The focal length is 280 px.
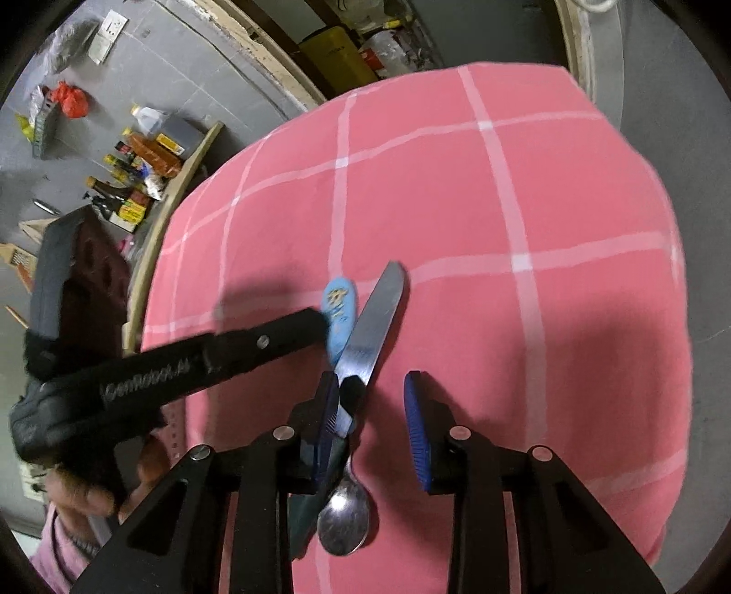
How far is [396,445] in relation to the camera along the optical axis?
0.368ft

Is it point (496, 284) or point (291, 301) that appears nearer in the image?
point (496, 284)

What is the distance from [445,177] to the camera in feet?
0.461

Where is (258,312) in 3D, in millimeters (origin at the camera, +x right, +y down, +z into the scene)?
(-72, 3, 177)

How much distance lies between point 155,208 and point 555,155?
0.856m

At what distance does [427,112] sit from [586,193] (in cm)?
12.2

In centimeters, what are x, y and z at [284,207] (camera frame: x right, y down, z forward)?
(-6.0, -7.2, 18.8)

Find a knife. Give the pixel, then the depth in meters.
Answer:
[373,320], 0.126 meters

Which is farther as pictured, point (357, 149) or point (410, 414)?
point (357, 149)

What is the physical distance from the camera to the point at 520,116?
12.8cm

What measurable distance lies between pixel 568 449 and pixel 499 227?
10.2 centimetres

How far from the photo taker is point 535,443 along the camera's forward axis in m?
0.085

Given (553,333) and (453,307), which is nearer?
(553,333)

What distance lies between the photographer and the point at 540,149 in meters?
0.117

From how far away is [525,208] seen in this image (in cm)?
11.4

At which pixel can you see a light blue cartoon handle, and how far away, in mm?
[339,303], 144 mm

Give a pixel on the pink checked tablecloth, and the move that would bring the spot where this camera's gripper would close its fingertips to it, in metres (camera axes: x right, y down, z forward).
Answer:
[457,192], offset (0.046, -0.098, 0.005)

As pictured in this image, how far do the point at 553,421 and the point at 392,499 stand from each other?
76 mm

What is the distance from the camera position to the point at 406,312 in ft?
0.427

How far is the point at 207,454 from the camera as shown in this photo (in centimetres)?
6.4
